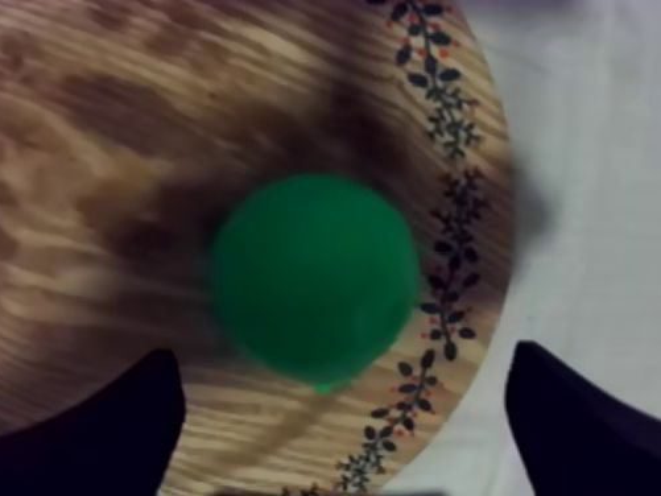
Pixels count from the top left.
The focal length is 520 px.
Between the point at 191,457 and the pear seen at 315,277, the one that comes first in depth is the pear seen at 315,277.
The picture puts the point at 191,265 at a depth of 18 centimetres.
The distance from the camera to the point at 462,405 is 22 centimetres.
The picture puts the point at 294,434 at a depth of 21 centimetres.
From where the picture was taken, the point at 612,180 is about 20 centimetres away.
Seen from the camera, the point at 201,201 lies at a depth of 18 centimetres.
